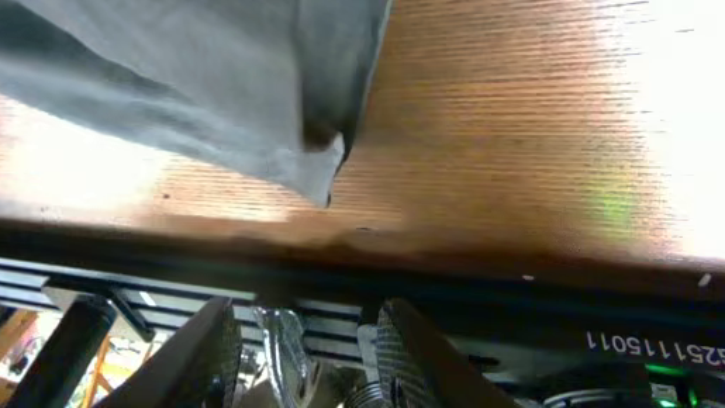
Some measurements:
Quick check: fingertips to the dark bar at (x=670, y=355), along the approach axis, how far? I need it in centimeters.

3.3

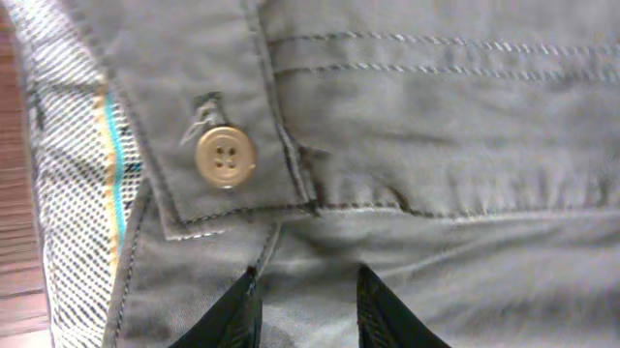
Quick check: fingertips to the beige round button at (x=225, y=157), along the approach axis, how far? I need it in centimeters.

1.4

